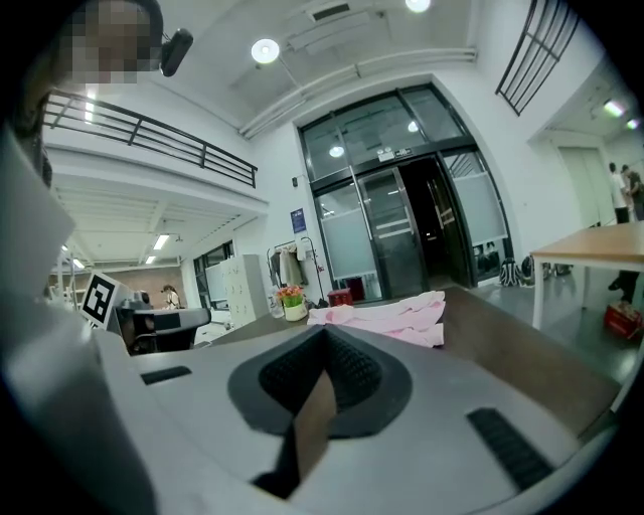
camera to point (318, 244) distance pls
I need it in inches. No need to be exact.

112 inches

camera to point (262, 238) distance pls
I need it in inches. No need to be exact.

131 inches

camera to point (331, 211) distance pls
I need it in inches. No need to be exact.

120 inches

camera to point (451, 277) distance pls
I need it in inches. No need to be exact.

100 inches

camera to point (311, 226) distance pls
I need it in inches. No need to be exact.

111 inches

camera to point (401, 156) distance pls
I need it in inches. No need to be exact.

92 inches

